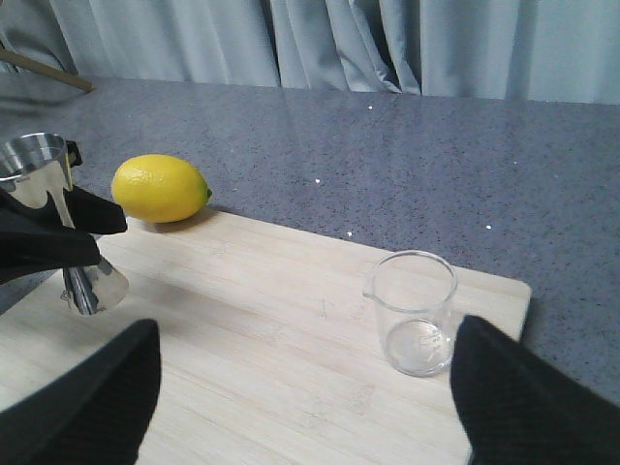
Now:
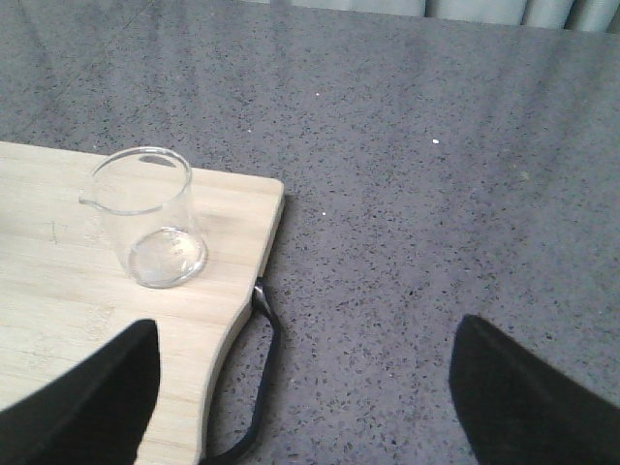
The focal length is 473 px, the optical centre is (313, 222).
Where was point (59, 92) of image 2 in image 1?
[321, 184]
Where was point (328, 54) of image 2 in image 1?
[572, 150]
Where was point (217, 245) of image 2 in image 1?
hidden
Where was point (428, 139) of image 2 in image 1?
out of view
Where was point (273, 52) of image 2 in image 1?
[511, 148]
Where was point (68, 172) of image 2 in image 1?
[333, 257]
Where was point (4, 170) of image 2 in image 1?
[286, 251]
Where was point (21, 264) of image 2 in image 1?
[300, 333]
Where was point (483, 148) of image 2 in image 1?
out of view
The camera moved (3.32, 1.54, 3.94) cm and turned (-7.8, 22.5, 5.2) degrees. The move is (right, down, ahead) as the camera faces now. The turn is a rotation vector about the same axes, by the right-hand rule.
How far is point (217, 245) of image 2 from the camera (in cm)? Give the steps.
Match in image 1: hidden, so can't triangulate
Depth ~ 27.9 cm
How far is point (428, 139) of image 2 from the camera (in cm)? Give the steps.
Match in image 1: out of view, so can't triangulate
Depth ~ 39.0 cm
